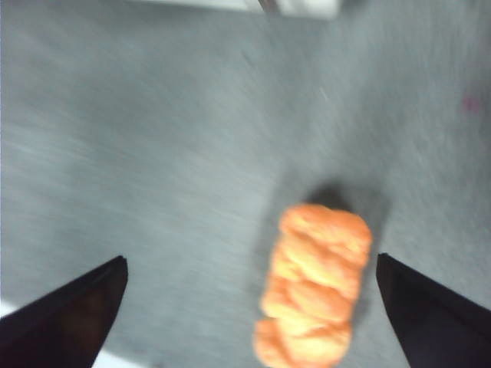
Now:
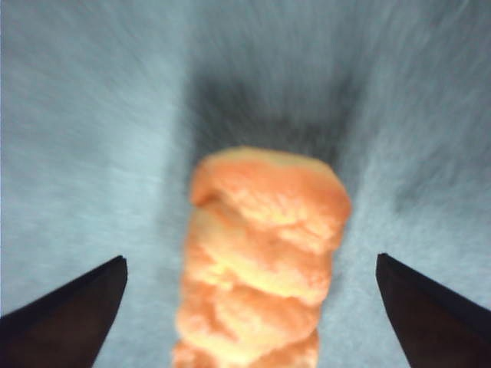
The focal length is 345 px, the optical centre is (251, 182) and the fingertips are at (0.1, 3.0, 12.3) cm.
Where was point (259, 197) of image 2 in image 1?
[319, 225]
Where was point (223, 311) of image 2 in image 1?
[293, 292]
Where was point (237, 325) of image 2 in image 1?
[300, 300]
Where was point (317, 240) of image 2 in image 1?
[351, 253]
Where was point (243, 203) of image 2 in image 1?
[310, 228]
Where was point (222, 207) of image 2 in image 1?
[298, 230]
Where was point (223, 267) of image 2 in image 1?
[296, 265]
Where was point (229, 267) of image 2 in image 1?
[300, 265]
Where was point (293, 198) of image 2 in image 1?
[338, 227]
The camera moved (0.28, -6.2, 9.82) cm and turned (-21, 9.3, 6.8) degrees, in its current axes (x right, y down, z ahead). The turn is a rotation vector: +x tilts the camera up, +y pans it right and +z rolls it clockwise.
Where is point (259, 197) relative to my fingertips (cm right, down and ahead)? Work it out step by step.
In image 1: (319, 225)
Lens distortion: small
With the camera's turn undone = (319, 225) rotated by (21, -9.3, -6.8) degrees = (260, 92)
Parallax in y = 92 - 197 = -105 px
Pixels from centre = 92 - 182 = -90 px
Depth = (focal length × move down - pixels from centre × move ahead) / parallax = (345 × (-6.2) - (-90) × 9.82) / (-105) = (-2139 - (-883.8)) / (-105) = -1255.2 / (-105) = 12.0 cm
Right of the camera = (x - centre x) × depth / focal length = (259 - 251) × 12.0 / 345 = 0.3 cm
Down from the camera = (y - centre y) × depth / focal length = (197 - 182) × 12.0 / 345 = 0.5 cm
From the fingertips = (right, down, depth) - fingertips = (0.3, 0.5, 12.0) - (0.1, 3.0, 12.3) = (0.2, -2.5, -0.3) cm
Would closing now pinch that exact spot? no
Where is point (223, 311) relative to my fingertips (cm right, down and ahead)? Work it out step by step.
In image 1: (293, 292)
Lens distortion: small
With the camera's turn undone = (293, 292) rotated by (21, -9.3, -6.8) degrees = (240, 160)
Parallax in y = 160 - 311 = -151 px
Pixels from centre = 160 - 182 = -22 px
Depth = (focal length × move down - pixels from centre × move ahead) / parallax = (345 × (-6.2) - (-22) × 9.82) / (-151) = (-2139 - (-216.04)) / (-151) = -1922.96 / (-151) = 12.7 cm
Right of the camera = (x - centre x) × depth / focal length = (223 - 251) × 12.7 / 345 = -1.0 cm
Down from the camera = (y - centre y) × depth / focal length = (311 - 182) × 12.7 / 345 = 4.7 cm
From the fingertips = (right, down, depth) - fingertips = (-1.0, 4.7, 12.7) - (0.1, 3.0, 12.3) = (-1.1, 1.7, 0.4) cm
Would closing now pinch that exact spot? maybe
